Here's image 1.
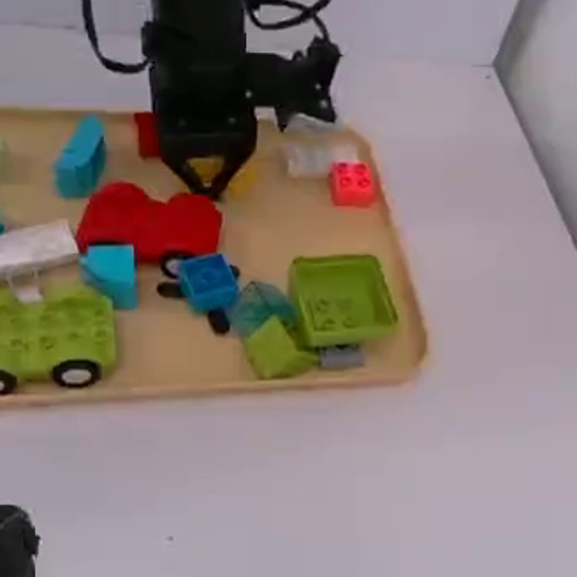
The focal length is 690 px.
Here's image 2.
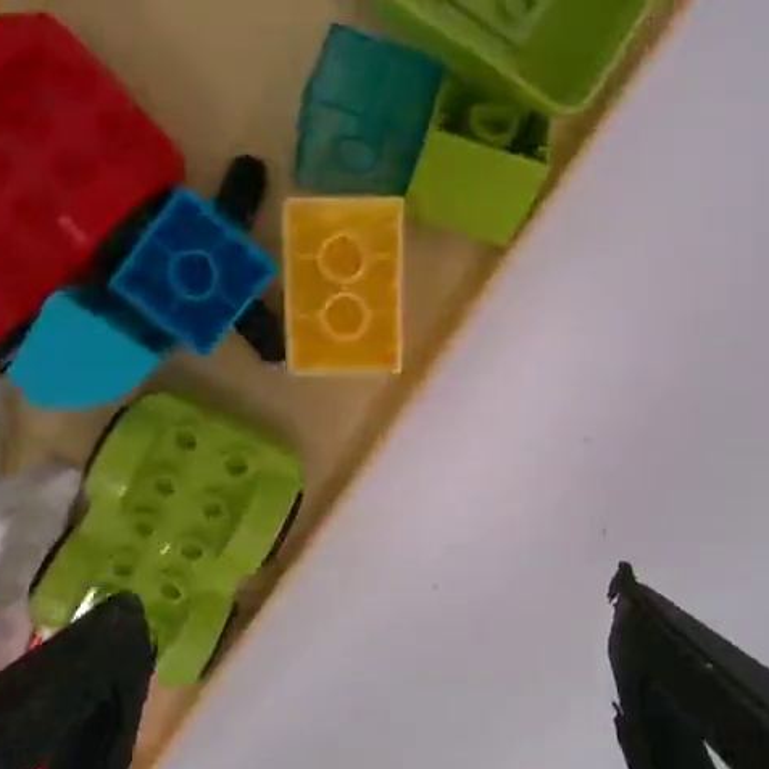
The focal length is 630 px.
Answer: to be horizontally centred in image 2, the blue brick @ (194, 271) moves right.
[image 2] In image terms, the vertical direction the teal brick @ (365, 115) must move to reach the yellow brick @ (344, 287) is down.
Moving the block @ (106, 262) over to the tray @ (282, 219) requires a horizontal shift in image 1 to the right.
